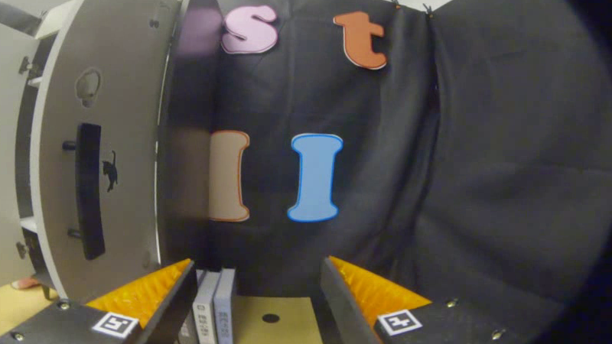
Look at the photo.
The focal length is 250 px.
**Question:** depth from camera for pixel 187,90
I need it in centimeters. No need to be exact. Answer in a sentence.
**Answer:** I'd estimate 45 cm.

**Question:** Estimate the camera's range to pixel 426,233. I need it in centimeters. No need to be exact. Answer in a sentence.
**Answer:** Its depth is about 82 cm.

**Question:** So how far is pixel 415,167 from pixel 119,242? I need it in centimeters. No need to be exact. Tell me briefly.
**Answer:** Somewhere around 90 cm.

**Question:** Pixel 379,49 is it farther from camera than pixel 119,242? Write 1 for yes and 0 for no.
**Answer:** 1

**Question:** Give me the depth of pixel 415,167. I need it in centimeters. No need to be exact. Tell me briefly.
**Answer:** Approximately 85 cm.

